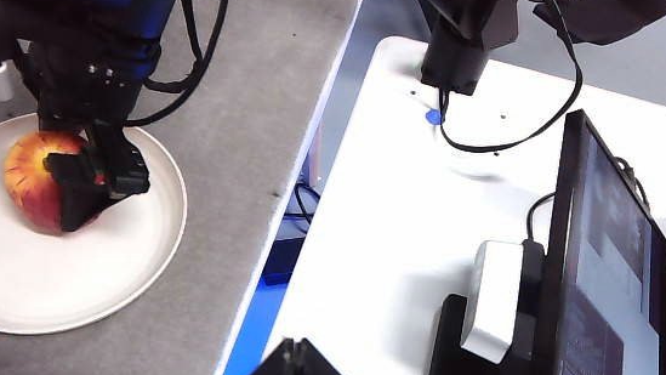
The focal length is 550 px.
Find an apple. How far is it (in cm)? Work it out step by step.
Pixel: (32, 186)
Endpoints: (27, 218), (49, 131)
Span in pixels = √((49 - 27)² + (218 - 131)²) = 90 px
Actual span ≈ 6.6 cm
Distance = focal length × actual span / span in pixels = 550 × 6.6 / 90 = 40.3 cm
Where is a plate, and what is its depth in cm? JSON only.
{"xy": [4, 277], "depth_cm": 41.0}
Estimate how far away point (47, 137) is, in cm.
40.3
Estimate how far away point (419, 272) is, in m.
0.46
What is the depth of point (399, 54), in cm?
58.4
